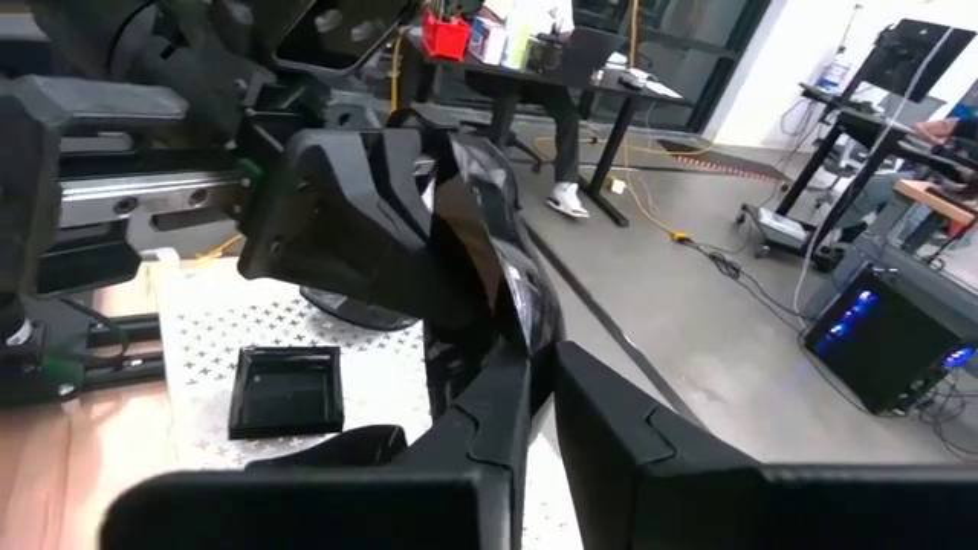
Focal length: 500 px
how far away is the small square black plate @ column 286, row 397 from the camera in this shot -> 29.4 centimetres
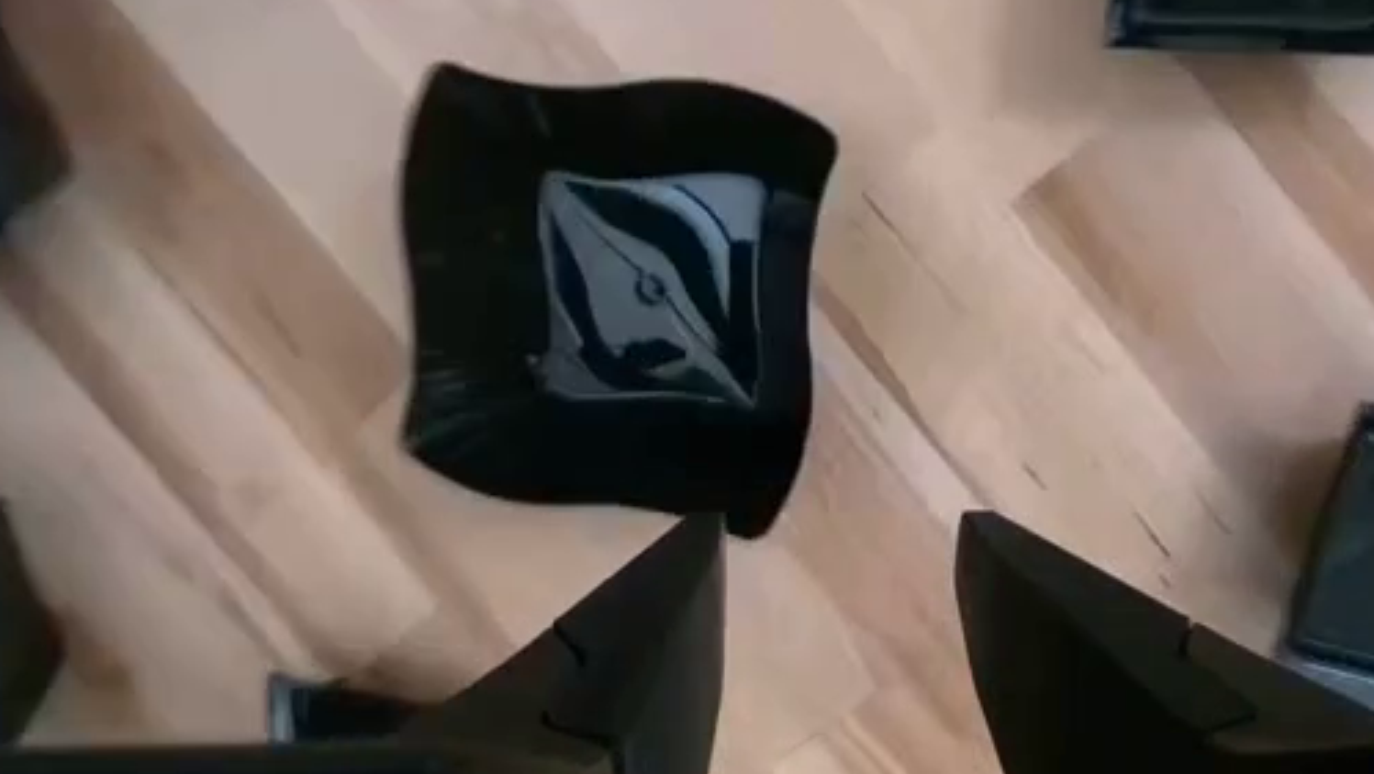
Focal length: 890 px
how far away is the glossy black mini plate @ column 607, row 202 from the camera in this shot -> 20.8 centimetres
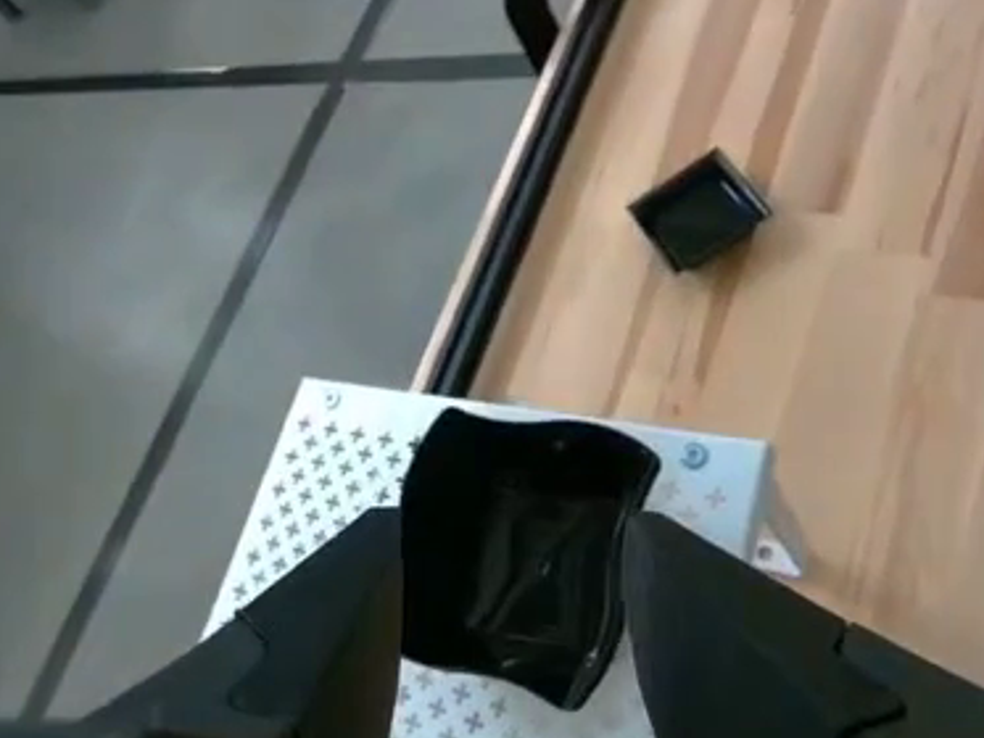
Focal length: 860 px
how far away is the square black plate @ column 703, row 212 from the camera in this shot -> 48.8 centimetres
